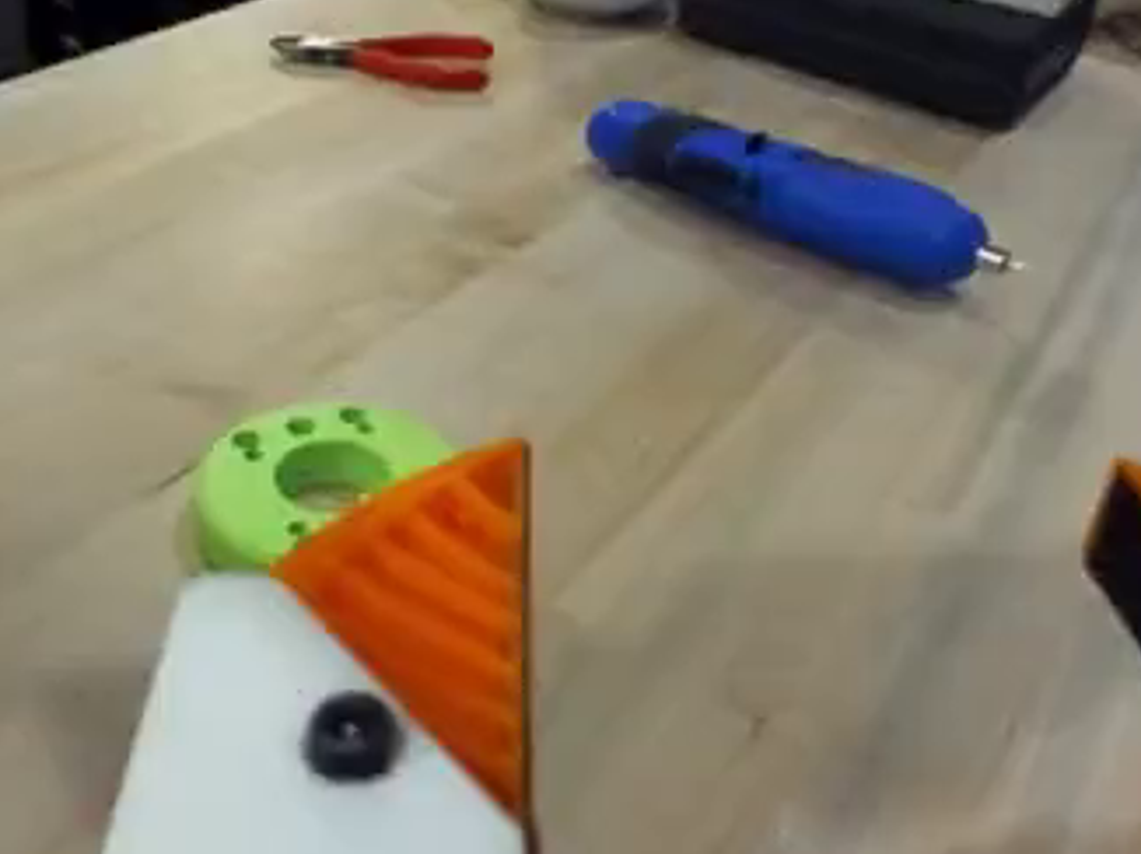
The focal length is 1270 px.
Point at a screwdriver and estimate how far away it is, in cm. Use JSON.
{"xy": [876, 218], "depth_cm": 57.6}
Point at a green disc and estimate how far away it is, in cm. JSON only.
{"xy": [299, 460], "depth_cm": 42.7}
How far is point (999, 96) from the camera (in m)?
0.747
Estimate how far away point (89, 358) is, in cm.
49.2
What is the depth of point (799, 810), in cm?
34.9
